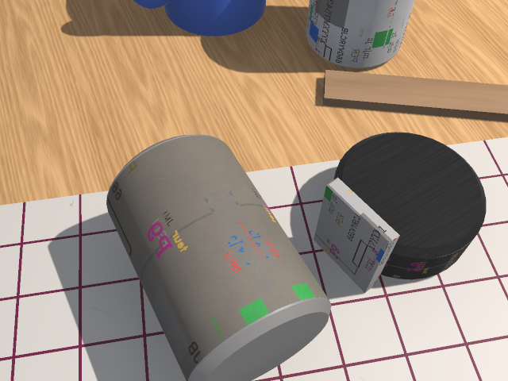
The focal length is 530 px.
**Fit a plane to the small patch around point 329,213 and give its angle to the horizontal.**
90°.

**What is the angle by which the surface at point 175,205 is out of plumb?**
75°.

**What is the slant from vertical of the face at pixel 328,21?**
0°.

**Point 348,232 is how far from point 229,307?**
8.7 cm.

